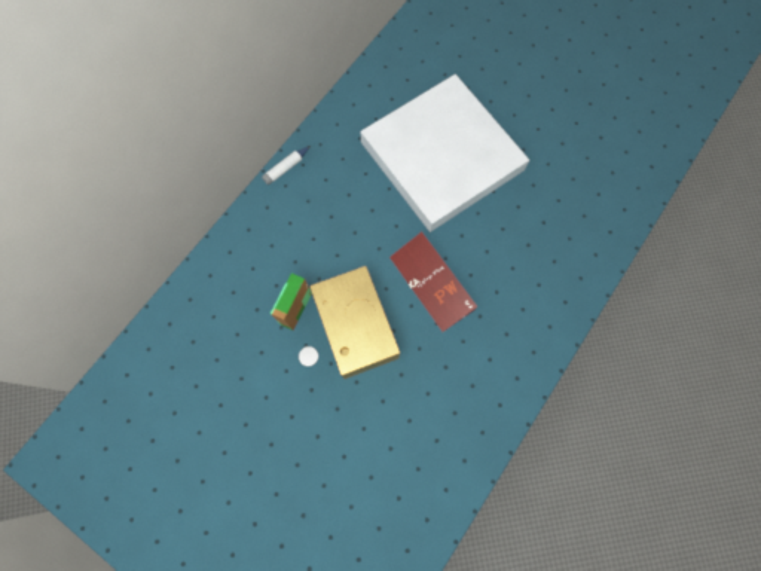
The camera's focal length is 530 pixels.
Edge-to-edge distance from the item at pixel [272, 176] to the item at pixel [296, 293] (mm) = 164
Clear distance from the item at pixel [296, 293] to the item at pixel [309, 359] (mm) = 28
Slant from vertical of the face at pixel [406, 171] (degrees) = 90
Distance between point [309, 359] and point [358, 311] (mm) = 97
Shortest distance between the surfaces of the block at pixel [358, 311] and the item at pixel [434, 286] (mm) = 42
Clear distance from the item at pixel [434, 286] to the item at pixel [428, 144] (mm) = 16
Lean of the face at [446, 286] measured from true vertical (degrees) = 67
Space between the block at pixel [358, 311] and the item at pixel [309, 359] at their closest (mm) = 22
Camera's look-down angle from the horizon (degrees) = 74
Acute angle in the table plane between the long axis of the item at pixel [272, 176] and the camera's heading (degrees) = 49
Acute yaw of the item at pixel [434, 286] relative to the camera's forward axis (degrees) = 33
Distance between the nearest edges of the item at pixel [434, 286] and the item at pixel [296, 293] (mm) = 120
